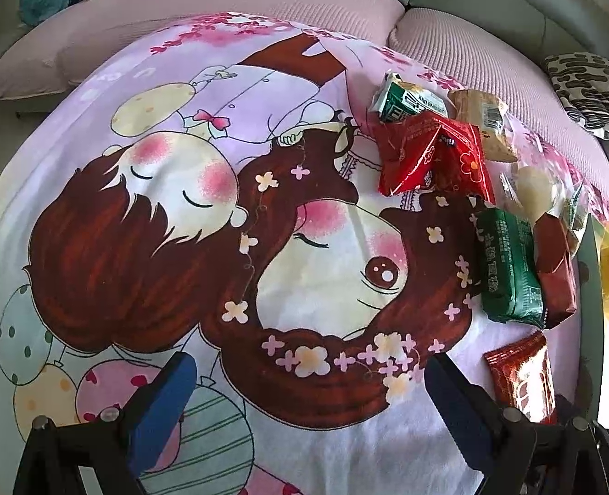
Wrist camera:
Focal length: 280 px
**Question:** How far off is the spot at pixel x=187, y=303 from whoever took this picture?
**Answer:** Estimated at 5.2 inches.

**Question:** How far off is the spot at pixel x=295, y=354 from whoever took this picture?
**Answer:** Estimated at 5.1 inches.

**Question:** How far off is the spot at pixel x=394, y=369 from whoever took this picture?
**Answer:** Estimated at 5.2 inches.

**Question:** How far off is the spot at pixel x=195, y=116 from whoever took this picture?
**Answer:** Estimated at 6.8 inches.

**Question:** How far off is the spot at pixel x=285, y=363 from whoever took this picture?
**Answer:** Estimated at 5.0 inches.

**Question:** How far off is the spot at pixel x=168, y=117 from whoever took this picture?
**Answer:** Estimated at 6.7 inches.

